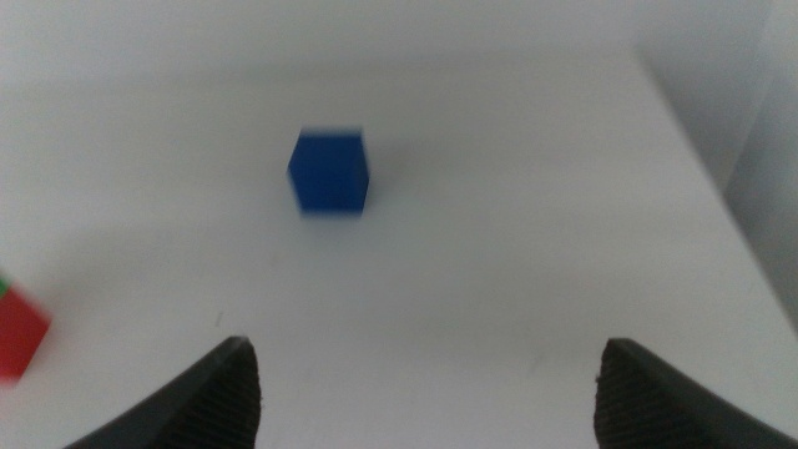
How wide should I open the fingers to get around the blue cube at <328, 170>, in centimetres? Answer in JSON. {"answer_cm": 6.0}
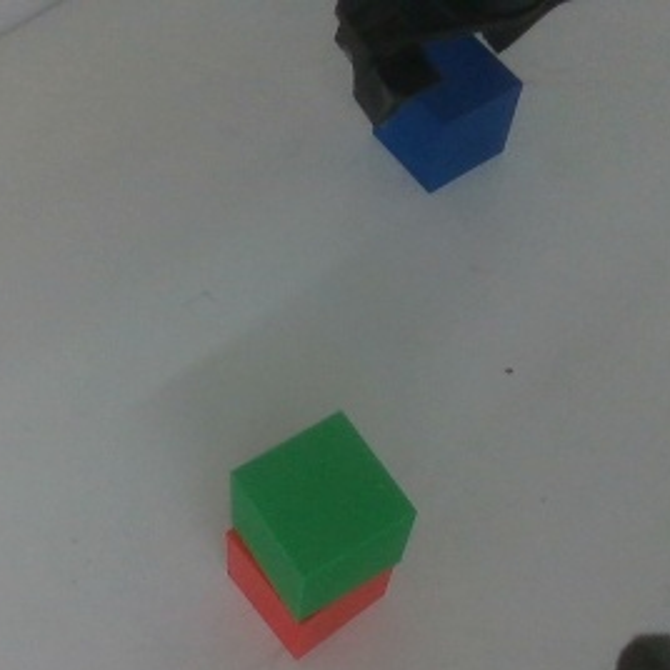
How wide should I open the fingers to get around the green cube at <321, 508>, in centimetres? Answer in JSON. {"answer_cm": 5.8}
